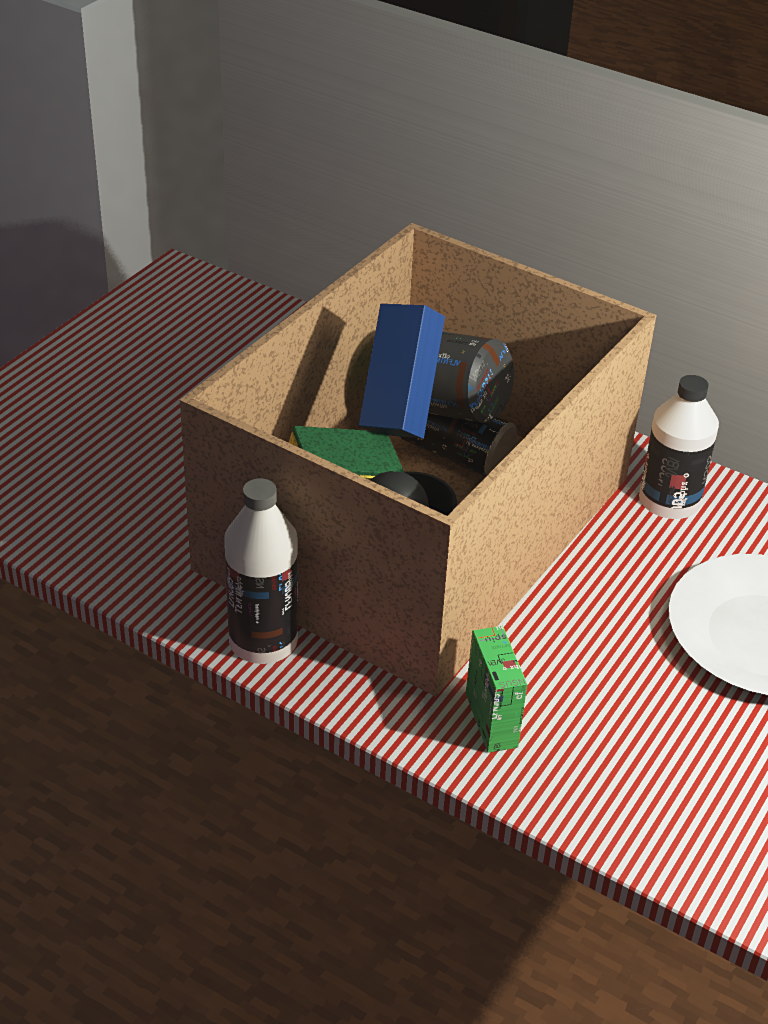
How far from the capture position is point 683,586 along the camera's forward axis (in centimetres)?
157.0

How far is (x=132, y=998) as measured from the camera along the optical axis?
220.3 centimetres

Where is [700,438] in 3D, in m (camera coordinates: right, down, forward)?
(0.330, -0.077, 1.607)

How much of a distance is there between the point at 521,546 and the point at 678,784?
0.900ft

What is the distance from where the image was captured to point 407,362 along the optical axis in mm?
1507

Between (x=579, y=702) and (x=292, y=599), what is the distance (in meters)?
0.291

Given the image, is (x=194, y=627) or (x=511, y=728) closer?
(x=511, y=728)

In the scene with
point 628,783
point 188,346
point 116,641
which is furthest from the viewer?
point 116,641

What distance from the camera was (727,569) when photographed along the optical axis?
62.85 inches

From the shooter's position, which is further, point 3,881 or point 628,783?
point 3,881

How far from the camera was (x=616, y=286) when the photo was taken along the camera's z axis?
1861 mm

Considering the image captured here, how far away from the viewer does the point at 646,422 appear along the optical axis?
1952mm

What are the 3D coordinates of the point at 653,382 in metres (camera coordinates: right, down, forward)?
(0.334, -0.161, 1.910)

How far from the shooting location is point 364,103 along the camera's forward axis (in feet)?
6.284

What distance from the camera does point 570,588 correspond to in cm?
159.1

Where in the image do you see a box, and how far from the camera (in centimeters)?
[495,689], 136.5 centimeters

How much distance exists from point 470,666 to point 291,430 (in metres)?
0.351

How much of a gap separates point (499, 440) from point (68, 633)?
129.9 centimetres
